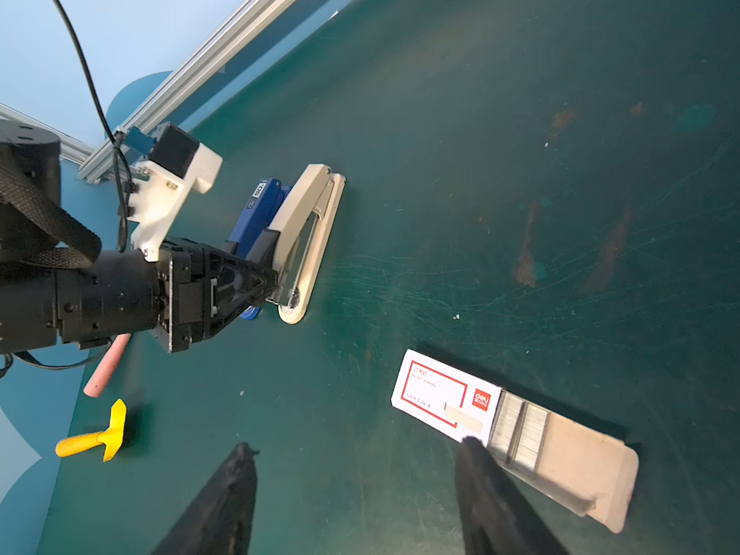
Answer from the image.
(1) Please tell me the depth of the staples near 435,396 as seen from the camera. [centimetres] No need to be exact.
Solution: Roughly 25 cm from the viewpoint.
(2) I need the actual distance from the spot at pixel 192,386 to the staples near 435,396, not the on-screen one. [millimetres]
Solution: Straight line: 332 mm.
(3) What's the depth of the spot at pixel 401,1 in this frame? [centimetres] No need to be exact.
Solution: It's about 39 cm away.
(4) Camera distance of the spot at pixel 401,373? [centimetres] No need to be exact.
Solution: It's roughly 27 cm from the lens.
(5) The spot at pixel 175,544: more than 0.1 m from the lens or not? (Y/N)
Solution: N.
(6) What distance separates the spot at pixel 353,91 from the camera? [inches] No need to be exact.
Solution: 16 in or so.
